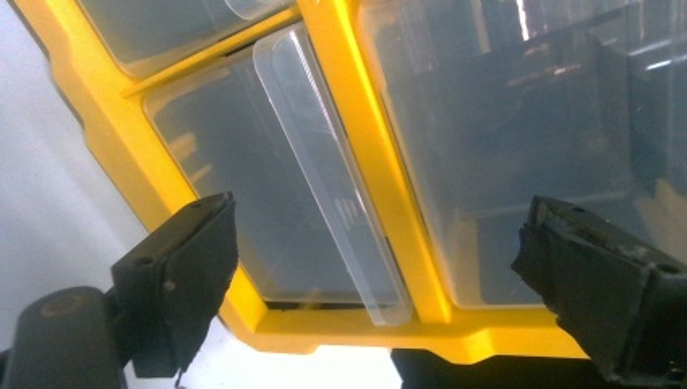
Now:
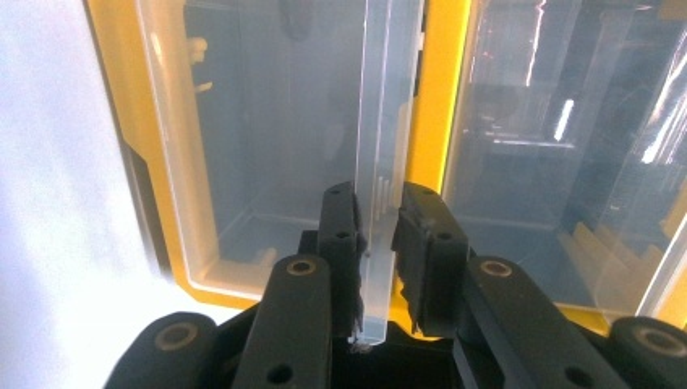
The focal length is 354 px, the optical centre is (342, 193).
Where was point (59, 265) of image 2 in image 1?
hidden
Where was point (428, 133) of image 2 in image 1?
[372, 164]
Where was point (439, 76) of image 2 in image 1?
[356, 109]
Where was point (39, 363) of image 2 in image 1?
out of view
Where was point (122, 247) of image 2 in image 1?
hidden
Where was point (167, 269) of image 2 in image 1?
[229, 328]
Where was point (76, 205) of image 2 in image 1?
hidden
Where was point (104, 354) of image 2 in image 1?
out of view
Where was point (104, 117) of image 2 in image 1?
[134, 225]
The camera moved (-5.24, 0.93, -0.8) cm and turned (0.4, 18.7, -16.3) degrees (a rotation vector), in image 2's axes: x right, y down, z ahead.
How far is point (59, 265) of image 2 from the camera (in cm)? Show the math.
Same point in image 1: hidden, so can't triangulate
Depth ≈ 9.7 cm
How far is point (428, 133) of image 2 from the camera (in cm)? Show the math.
Same point in image 1: (372, 164)
Lens distortion: small
Corrected for the turn = (372, 164) rotated by (-0.4, -18.7, 16.3) degrees = (263, 159)
Disparity in x = 263 − 428 = -165 px
Pixels from centre = 263 − 342 = -79 px
Depth = (focal length × move right − pixels from centre × move ahead) ÷ disparity = (354 × (-5.24) − (-79) × (-0.8)) ÷ (-165) = (-1854.96 − 63.2) ÷ (-165) = -1918.16 ÷ (-165) = 11.6 cm
